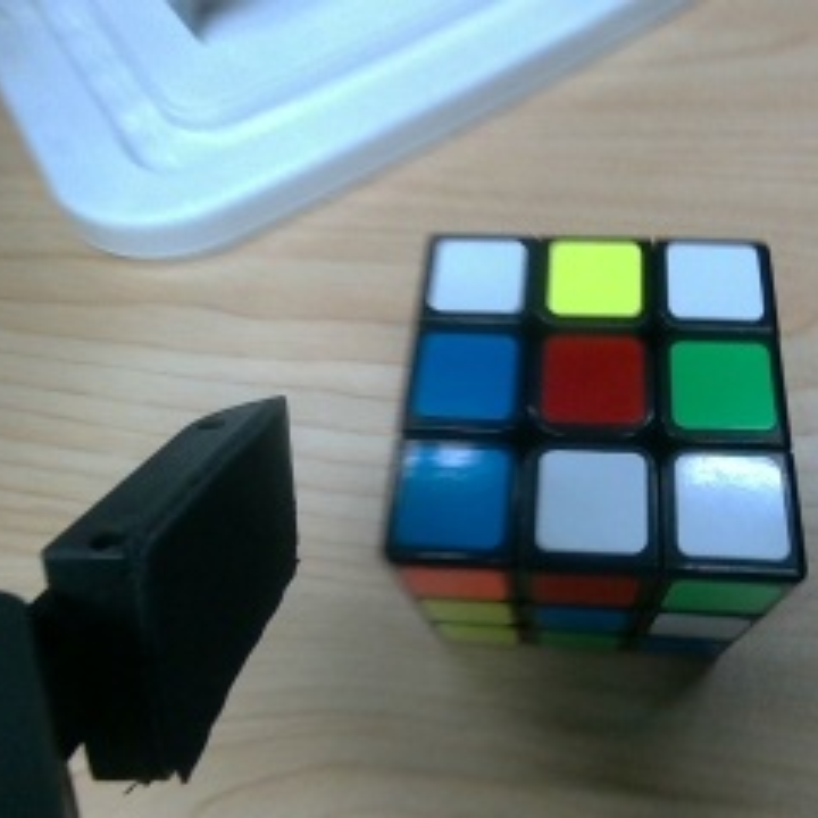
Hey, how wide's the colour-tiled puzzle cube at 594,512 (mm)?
54mm.
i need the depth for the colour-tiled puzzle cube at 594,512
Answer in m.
0.100m.
